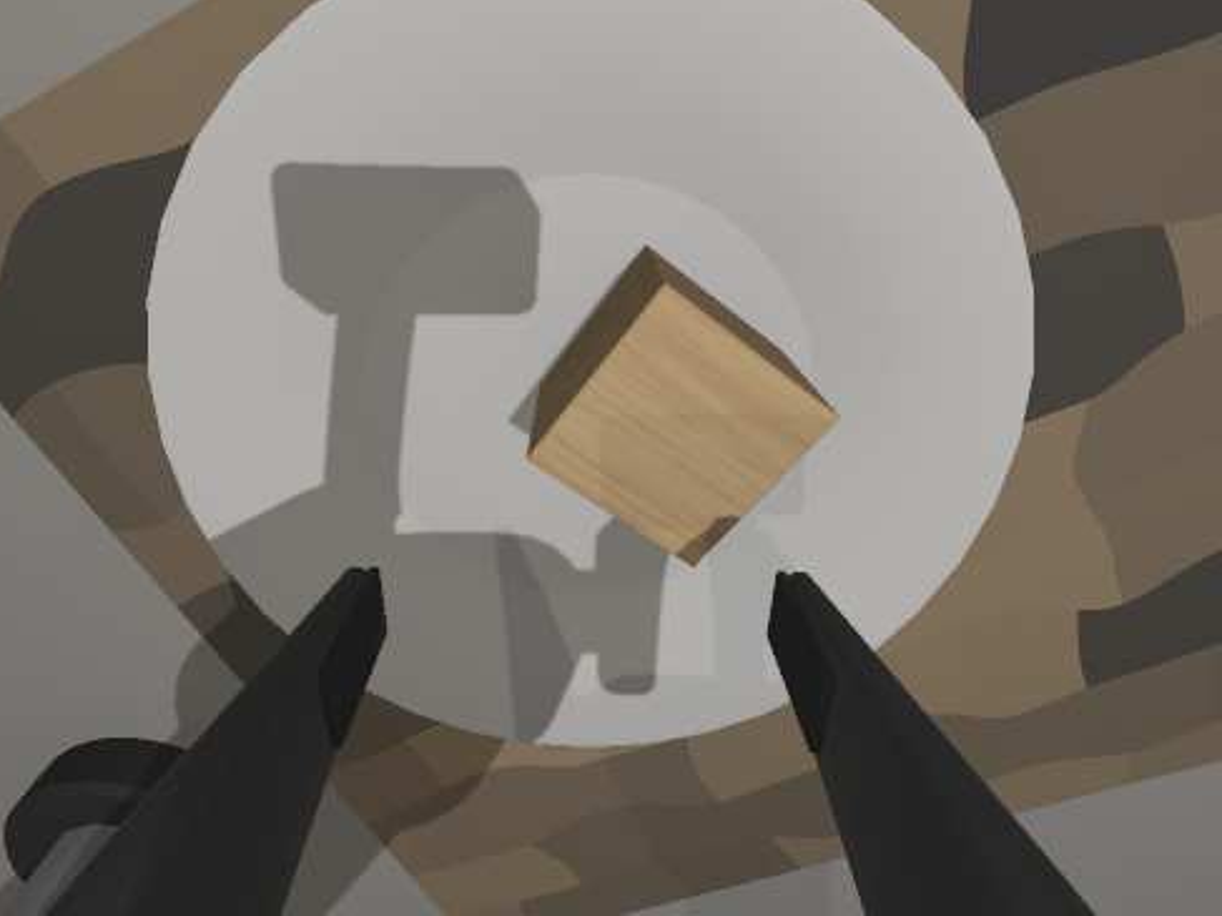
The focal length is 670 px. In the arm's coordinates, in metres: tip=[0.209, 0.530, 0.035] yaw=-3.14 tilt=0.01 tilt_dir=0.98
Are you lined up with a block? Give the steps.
Block: at (673, 412)
Going straight down, the gripper lands at: (581, 425)
Gap right in the image: about 0.020 m
Gap up in the image: about 0.025 m
Image right, in the arm's axes = (cos(yaw), sin(yaw)) = (cos(-3.14), sin(-3.14)) = (-1.000, -0.002)
Image up, in the arm's axes = (-sin(yaw), cos(yaw)) = (0.002, -1.000)
Move = gap right * image right + gap up * image up = 0.020 * (-1.000, -0.002) + 0.025 * (0.002, -1.000) = (-0.020, -0.025) m
Target = tip + move = (0.209, 0.530) + (-0.020, -0.025) = (0.189, 0.505) m
Distance to move = sqrt((-0.020)^2 + (-0.025)^2) = 0.032 m
Lined up (within 0.02 m)? 0.032 >= 0.02, so no
